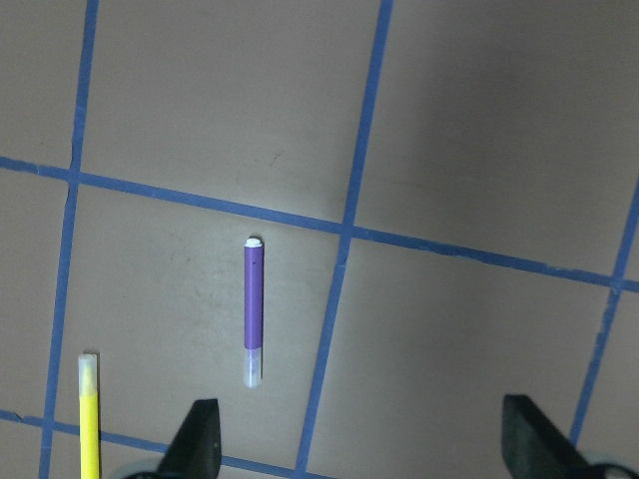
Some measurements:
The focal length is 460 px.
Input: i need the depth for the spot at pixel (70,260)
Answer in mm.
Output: About 417 mm
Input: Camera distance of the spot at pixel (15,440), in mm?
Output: About 446 mm
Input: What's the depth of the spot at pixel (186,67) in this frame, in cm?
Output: About 38.9 cm
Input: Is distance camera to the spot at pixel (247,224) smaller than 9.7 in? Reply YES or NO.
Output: NO
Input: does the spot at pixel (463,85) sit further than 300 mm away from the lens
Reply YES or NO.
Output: YES
